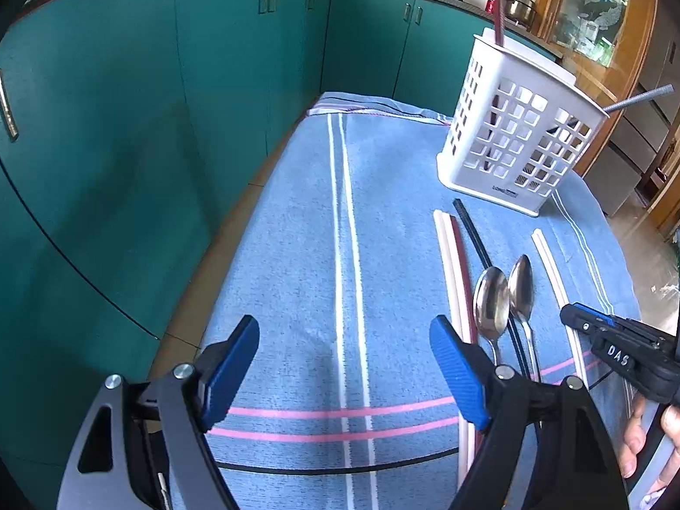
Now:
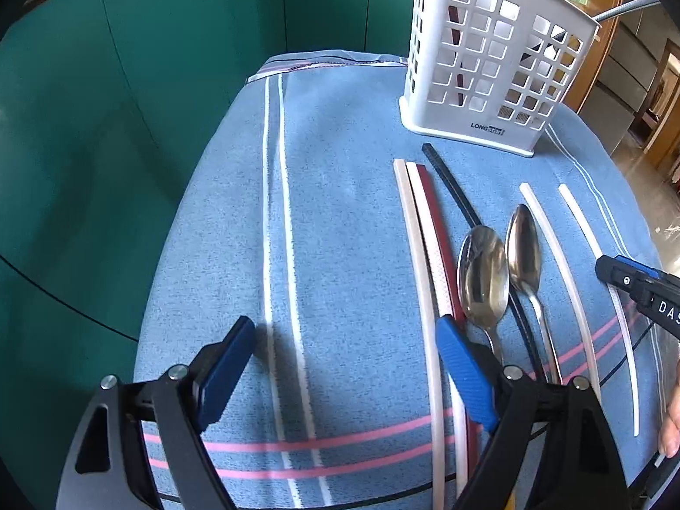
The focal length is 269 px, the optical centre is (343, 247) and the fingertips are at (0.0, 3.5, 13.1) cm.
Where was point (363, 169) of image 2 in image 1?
[410, 213]
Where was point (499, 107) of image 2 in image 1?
[517, 176]
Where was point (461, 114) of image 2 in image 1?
[487, 178]
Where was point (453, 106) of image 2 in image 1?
[482, 171]
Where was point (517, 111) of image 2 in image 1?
[530, 180]
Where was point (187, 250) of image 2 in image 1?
[269, 253]
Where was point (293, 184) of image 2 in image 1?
[358, 216]
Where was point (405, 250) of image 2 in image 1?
[439, 279]
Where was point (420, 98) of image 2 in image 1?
[459, 162]
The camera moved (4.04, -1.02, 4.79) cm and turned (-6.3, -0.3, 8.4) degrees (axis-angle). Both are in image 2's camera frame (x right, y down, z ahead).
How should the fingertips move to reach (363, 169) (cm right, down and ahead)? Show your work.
In image 1: (410, 213)
Lens distortion: small
Without the rotation = (410, 213) rotated by (6.3, 0.3, -8.4) degrees = (405, 173)
Parallax in x = 405 - 363 = 42 px
Pixels from centre = 405 - 343 = 62 px
Depth = (focal length · move right - pixels from centre · move ahead) / parallax = (269 · 4.04 - 62 · 4.79) / 42 = (1086.76 - 296.98) / 42 = 789.78 / 42 = 18.8 cm
Right of the camera ≈ 1.5 cm
Down from the camera ≈ -5.7 cm
Offset = (right, down, depth) - fingertips = (1.5, -5.7, 18.8) - (0.0, 3.5, 13.1) = (1.5, -9.2, 5.7) cm
Would the fingertips close on that exact spot? no
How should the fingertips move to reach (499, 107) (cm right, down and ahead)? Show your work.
In image 1: (517, 176)
Lens distortion: too large to triangulate
Depth by eye ≈ 17.0 cm
Right of the camera ≈ 12.8 cm
Down from the camera ≈ -11.4 cm
Offset = (right, down, depth) - fingertips = (12.8, -11.4, 17.0) - (0.0, 3.5, 13.1) = (12.8, -14.9, 3.9) cm
Would the fingertips close on that exact spot? no
